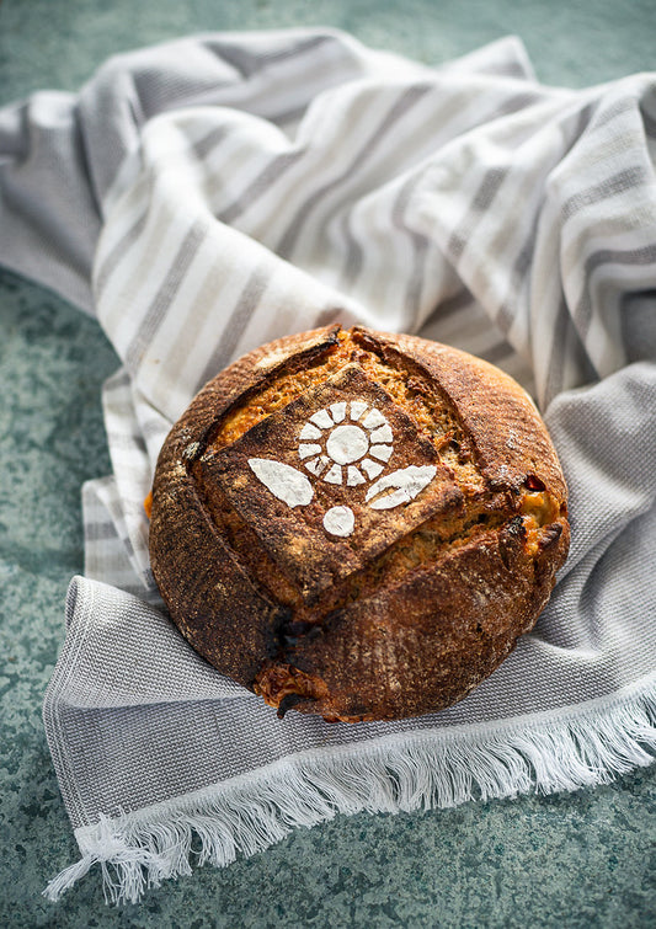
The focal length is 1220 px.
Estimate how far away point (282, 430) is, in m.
0.65
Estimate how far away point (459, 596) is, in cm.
61.3
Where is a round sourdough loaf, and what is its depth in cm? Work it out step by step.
Location: (357, 524)
Endpoints: (150, 543), (564, 502)
Size in the image = √((564 − 150)² + (543 − 502)²) = 416 px
Real size ≈ 21.5 cm
Depth = focal length × real size / size in the image = 1220 × 21.5 / 416 = 63.1 cm
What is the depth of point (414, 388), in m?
0.67
